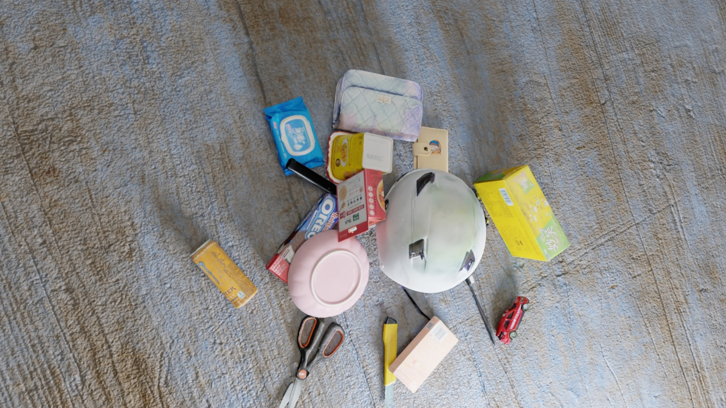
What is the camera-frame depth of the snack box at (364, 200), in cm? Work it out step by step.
Edge pixels: (363, 169), (363, 233)
True size parallel to the image plane ≈ 12.9 cm
Size in the image = 233 - 169 = 64 px
Focal length ≈ 520 px
Depth = focal length · true size / size in the image = 520 · 12.9 / 64 = 104.8 cm
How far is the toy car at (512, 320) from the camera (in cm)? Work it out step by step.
Edge pixels: (522, 296), (502, 342)
True size parallel to the image plane ≈ 11.8 cm
Size in the image = √((522 - 502)² + (342 - 296)²) = 50 px
Depth = focal length · true size / size in the image = 520 · 11.8 / 50 = 122.7 cm
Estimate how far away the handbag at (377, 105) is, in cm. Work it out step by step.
Edge pixels: (334, 97), (422, 112)
True size parallel to the image plane ≈ 19.7 cm
Size in the image = √((422 - 334)² + (112 - 97)²) = 89 px
Depth = focal length · true size / size in the image = 520 · 19.7 / 89 = 115.1 cm
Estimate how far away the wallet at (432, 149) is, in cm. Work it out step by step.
Edge pixels: (429, 127), (429, 168)
True size parallel to the image plane ≈ 9.5 cm
Size in the image = 168 - 127 = 41 px
Depth = focal length · true size / size in the image = 520 · 9.5 / 41 = 120.5 cm
